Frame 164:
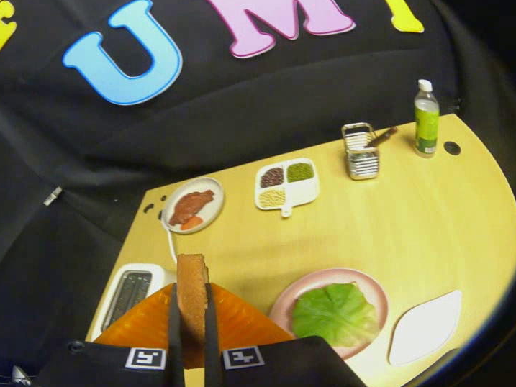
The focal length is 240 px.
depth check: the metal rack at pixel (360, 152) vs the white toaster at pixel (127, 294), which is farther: The metal rack.
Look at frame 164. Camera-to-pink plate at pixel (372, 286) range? About 0.334 meters.
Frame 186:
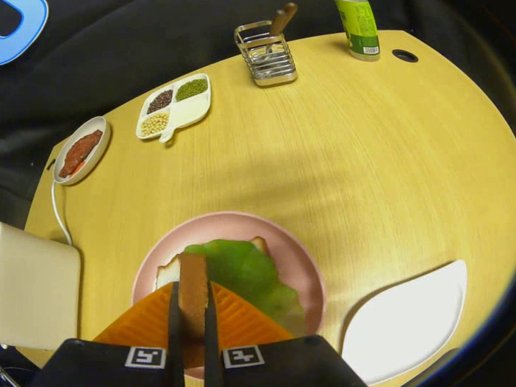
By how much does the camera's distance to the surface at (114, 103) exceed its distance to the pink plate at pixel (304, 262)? About 0.320 meters.
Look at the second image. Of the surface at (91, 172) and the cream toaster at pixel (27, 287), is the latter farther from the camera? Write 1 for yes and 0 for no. 0
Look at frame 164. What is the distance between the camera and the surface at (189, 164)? About 0.775 meters.
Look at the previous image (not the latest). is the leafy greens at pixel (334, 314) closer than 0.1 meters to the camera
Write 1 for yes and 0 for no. 0
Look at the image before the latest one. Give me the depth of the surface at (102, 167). About 0.768 meters.
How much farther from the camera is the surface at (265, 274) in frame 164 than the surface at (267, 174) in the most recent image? 0.167 meters.
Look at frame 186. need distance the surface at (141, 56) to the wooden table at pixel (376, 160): About 0.544 meters.
